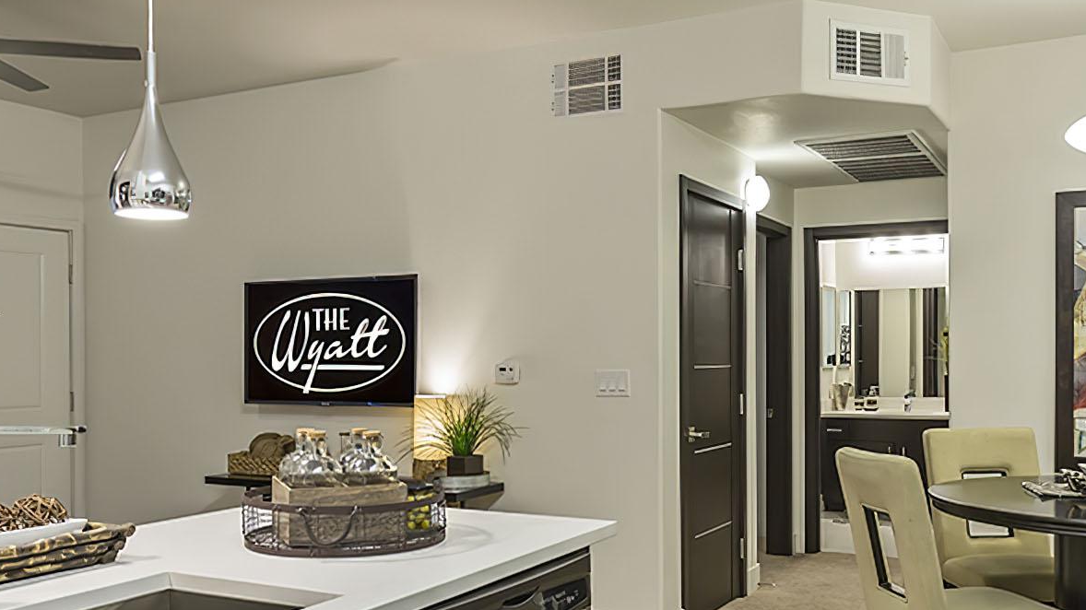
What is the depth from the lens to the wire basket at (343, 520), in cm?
207.6
